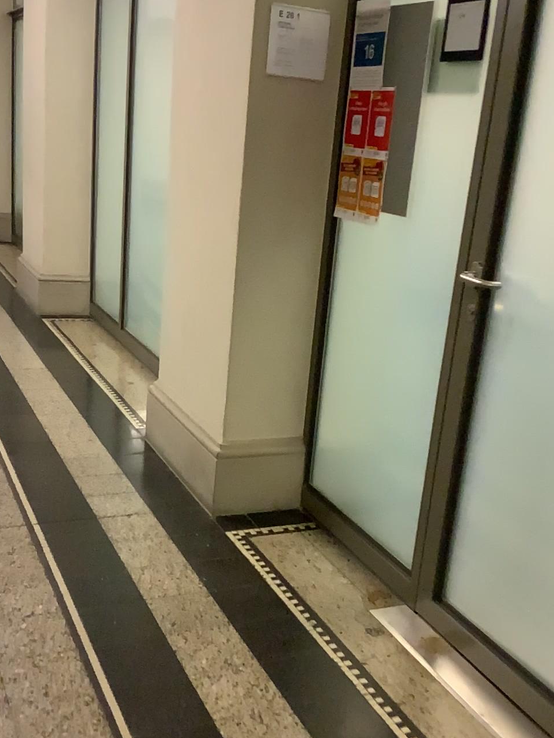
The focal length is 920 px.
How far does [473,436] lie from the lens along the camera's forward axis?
2.54m

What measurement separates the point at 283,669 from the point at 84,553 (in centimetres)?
85

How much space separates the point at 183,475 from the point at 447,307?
1422 millimetres

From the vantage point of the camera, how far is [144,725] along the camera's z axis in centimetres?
210

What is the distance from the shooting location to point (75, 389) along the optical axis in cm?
470

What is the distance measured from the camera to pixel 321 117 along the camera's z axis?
10.3 ft

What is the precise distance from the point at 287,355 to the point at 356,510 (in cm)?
62

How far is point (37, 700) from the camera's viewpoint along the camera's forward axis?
2.16 m

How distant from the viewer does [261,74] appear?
3.03 metres

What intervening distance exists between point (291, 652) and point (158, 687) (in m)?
0.40

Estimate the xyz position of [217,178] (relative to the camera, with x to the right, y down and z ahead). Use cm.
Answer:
(-21, -68, 332)

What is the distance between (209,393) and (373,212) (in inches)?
36.0

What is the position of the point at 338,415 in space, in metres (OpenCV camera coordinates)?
(0.22, 0.17, 3.30)

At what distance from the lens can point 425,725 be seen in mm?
2189

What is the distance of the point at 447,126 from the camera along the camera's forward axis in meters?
2.59

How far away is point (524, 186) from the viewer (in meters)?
2.31

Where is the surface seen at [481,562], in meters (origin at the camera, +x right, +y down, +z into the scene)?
(0.56, 0.53, 2.50)

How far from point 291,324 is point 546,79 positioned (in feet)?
4.39
